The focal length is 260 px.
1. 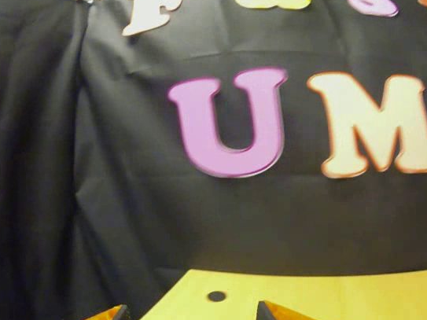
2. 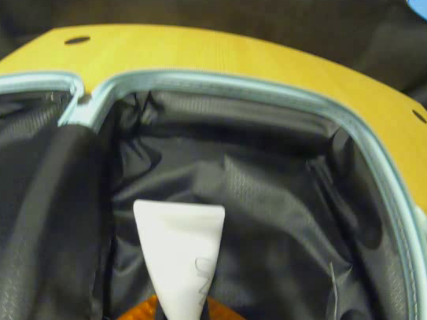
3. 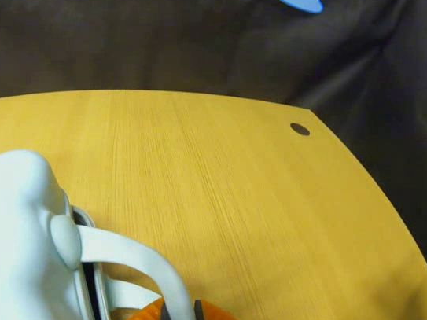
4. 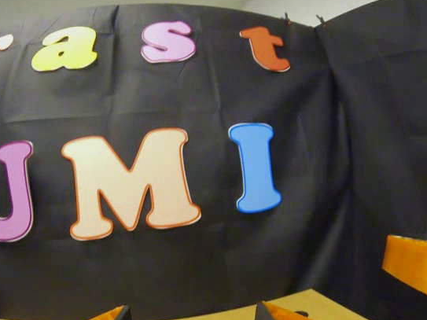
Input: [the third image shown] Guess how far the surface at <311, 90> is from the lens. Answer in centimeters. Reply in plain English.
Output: It's about 72.6cm away.
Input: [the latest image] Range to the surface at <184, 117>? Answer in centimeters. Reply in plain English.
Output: I'd say 74.8cm.
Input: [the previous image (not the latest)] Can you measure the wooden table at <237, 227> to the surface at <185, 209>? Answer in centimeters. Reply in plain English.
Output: Best guess: 7.6cm.
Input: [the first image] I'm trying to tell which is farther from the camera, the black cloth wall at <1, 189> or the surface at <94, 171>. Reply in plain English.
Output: Looks like the surface at <94, 171>.
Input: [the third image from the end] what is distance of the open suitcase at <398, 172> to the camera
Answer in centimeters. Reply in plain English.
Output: Depth: 16.2cm.
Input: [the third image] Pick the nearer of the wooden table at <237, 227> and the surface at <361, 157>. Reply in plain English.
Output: The wooden table at <237, 227> is closest.
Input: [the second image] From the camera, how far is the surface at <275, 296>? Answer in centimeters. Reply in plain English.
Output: That's 14.1cm.
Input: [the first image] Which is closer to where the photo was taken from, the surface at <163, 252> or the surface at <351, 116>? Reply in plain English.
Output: Looks like the surface at <351, 116>.
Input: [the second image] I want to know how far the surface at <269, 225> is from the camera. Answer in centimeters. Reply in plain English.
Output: Around 18.0cm.
